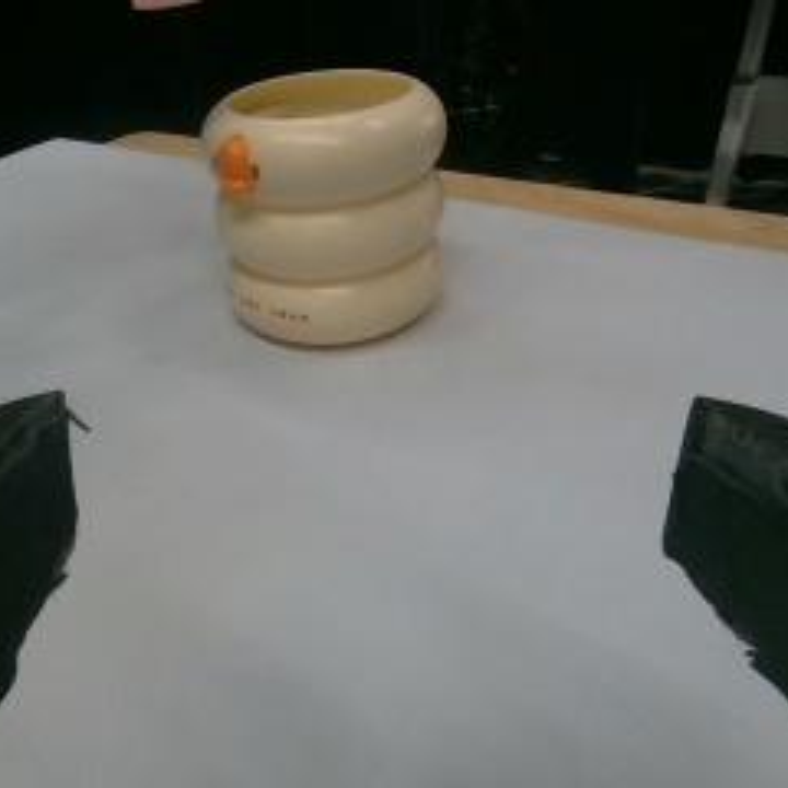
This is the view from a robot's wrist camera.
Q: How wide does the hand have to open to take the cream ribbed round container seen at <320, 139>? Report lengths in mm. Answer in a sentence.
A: For the cream ribbed round container seen at <320, 139>, the width is 94 mm.
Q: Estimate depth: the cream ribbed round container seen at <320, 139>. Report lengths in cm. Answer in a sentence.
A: The cream ribbed round container seen at <320, 139> lies at roughly 26.3 cm from the camera.
